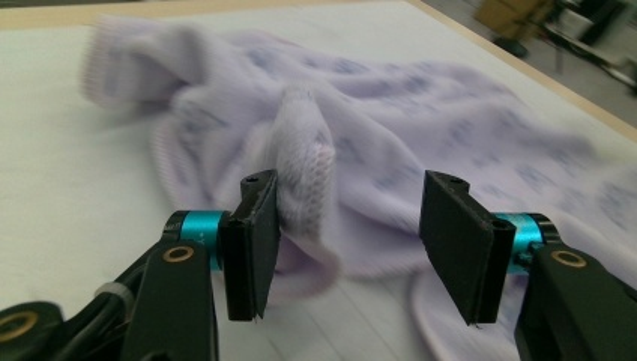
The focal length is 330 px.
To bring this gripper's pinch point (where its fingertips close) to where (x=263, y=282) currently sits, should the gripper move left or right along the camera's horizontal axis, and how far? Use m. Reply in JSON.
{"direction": "left", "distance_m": 0.023}

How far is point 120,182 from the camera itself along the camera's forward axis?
16.2 centimetres

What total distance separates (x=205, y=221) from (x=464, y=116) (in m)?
0.215

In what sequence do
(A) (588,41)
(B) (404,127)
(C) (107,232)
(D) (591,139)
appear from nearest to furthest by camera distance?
(C) (107,232) < (B) (404,127) < (D) (591,139) < (A) (588,41)

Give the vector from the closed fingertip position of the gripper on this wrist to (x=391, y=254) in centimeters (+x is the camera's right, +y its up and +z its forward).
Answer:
(2.5, -2.9, 4.4)

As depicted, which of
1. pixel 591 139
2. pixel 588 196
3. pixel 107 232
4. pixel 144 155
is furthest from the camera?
pixel 591 139

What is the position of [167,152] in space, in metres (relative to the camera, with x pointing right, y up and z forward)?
(-0.077, 0.014, 0.166)

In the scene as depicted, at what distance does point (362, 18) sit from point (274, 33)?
13.2cm

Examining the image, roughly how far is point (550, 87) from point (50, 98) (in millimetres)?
517

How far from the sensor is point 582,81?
2.252 metres

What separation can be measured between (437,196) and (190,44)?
0.146m

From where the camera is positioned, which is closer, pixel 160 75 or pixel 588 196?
pixel 160 75

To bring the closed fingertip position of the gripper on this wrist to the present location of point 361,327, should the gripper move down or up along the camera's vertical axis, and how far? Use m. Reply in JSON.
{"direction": "down", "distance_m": 0.057}

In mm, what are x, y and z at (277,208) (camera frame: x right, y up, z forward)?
(-12, -8, 97)

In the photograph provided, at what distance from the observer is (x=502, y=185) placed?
0.225 m

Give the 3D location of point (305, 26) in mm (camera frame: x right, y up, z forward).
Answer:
(-13, 156, 329)

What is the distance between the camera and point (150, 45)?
0.162 m

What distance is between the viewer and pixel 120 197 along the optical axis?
0.513 ft

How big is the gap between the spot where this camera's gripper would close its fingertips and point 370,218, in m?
0.054

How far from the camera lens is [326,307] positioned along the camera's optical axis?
0.145 metres

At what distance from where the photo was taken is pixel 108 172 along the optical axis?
0.165 m

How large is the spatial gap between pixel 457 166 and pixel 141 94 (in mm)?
203

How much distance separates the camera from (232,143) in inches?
6.47

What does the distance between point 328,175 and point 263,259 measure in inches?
1.22

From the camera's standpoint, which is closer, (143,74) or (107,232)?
(107,232)

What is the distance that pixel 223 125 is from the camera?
0.163m

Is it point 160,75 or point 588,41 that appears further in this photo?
point 588,41
